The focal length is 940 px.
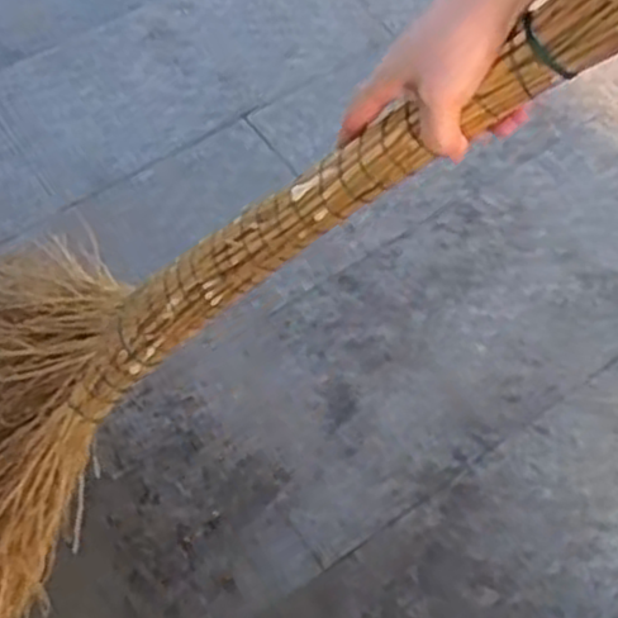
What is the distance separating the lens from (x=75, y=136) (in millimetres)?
1435

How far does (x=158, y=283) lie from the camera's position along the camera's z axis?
28.20 inches

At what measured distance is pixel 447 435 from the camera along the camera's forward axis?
118.1 centimetres

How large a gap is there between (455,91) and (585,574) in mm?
765

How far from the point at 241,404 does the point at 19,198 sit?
475mm

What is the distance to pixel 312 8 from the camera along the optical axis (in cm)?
163.1

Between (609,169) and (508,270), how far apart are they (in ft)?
1.17

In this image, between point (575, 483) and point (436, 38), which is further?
point (575, 483)

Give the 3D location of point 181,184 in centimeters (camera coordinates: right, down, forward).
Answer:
(-19.2, -18.8, 139.6)

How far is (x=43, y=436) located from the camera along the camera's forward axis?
81.3cm

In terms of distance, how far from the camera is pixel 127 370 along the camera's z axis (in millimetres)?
747

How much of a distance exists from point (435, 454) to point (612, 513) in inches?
8.51

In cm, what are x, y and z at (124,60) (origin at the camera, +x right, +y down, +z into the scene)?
(-31.1, -42.0, 154.7)

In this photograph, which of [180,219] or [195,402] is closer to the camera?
[195,402]

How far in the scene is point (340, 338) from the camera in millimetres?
1255

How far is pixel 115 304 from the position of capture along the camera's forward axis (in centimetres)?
78.5

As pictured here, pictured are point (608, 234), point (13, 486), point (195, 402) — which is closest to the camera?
point (13, 486)

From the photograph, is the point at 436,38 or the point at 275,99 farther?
the point at 275,99

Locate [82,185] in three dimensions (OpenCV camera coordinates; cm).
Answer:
(-33.8, -18.5, 138.1)

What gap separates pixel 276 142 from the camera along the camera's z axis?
1.42 m

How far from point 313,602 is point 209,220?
57.8cm

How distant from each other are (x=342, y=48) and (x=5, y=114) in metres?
0.56

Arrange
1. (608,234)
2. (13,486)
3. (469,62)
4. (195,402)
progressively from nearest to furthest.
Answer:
(469,62)
(13,486)
(195,402)
(608,234)
